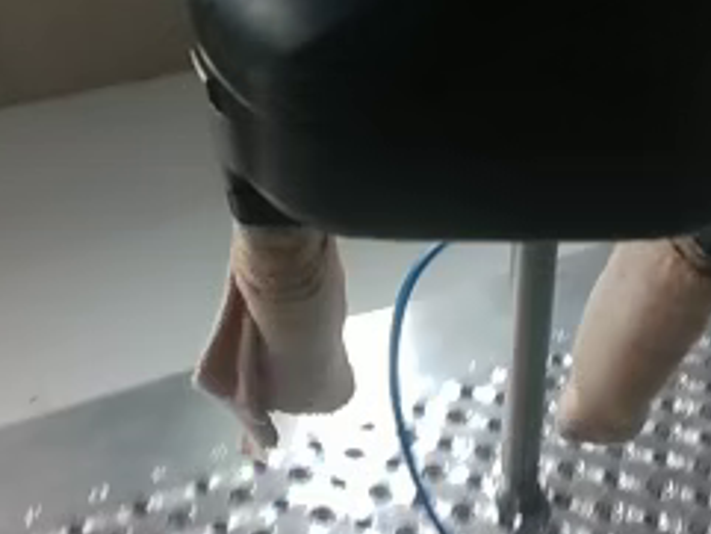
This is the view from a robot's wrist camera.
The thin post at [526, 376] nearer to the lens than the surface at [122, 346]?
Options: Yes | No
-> Yes
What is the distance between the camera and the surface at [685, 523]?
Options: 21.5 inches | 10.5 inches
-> 10.5 inches
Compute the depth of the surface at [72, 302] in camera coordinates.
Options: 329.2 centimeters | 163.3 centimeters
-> 163.3 centimeters
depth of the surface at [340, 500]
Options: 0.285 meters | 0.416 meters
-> 0.285 meters
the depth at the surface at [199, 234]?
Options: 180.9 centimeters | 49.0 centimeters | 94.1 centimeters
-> 180.9 centimeters
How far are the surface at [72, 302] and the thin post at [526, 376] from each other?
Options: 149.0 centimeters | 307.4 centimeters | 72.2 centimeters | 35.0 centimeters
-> 149.0 centimeters
